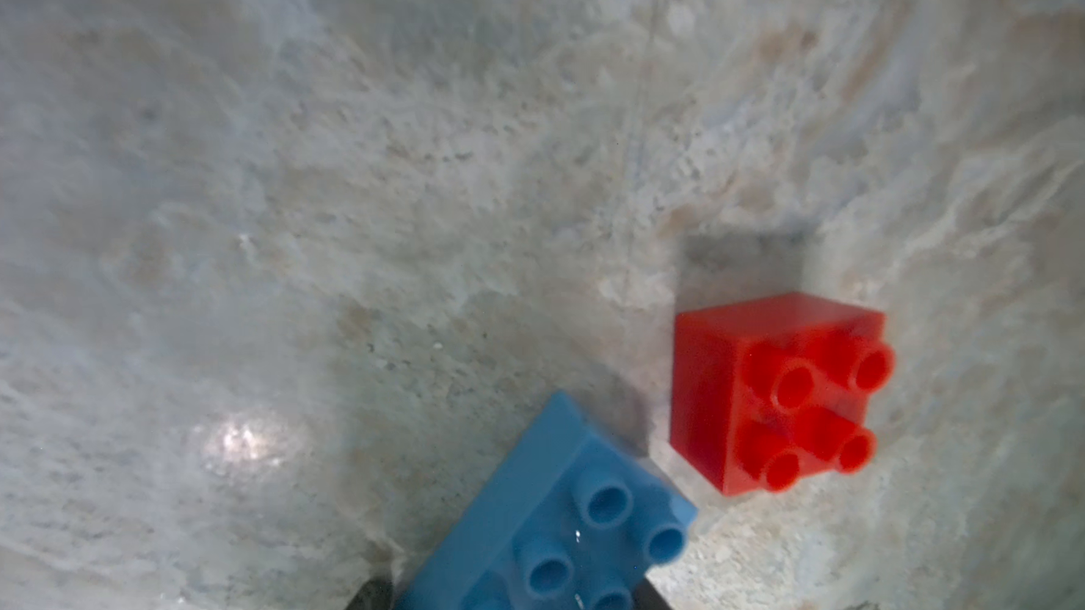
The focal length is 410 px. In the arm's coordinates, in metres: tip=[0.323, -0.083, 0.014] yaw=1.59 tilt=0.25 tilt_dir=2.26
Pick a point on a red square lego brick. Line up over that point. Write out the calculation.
Red square lego brick: at (783, 364)
Going straight down, the gripper lands at: (504, 590)
Offset right in the picture ≈ 0.045 m
Offset up in the picture ≈ 0.055 m
Picture right, in the arm's axes = (cos(yaw), sin(yaw)) = (cos(1.59), sin(1.59)) = (-0.019, 1.000)
Picture up, in the arm's axes = (-sin(yaw), cos(yaw)) = (-1.000, -0.019)
Move = offset right * picture right + offset up * picture up = 0.045 * (-0.019, 1.000) + 0.055 * (-1.000, -0.019) = (-0.056, 0.044) m
New position = tip + move = (0.323, -0.083) + (-0.056, 0.044) = (0.267, -0.039) m
Length of the move = sqrt((-0.056)^2 + 0.044^2) = 0.071 m
Lined up to begin with (within 0.02 m)? 0.071 >= 0.02, so no
